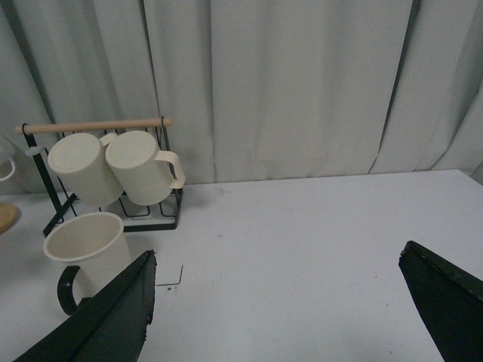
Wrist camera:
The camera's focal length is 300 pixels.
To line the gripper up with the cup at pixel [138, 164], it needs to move 15.2 cm left.
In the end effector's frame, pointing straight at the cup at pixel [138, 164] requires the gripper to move down.
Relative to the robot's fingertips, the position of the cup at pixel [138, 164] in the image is higher.
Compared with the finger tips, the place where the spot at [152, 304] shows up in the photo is lower.
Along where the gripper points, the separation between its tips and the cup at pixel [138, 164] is 29.6 cm.
